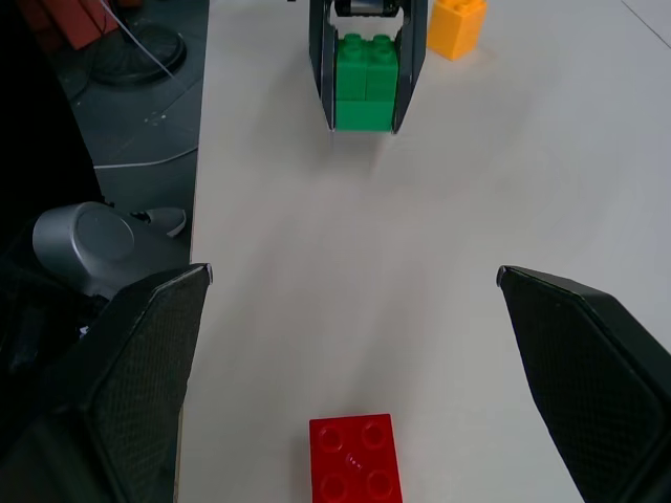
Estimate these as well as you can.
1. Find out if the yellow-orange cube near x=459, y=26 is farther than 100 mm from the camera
yep
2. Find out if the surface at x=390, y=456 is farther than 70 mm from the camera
yep
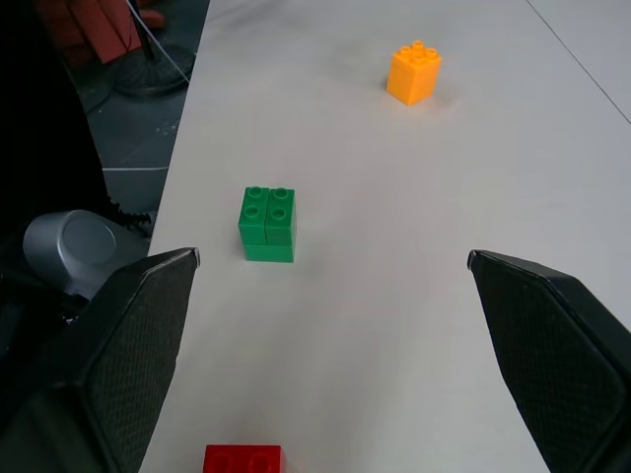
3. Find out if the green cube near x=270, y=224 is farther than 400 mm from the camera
nope
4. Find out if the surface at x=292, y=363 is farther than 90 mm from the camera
yep
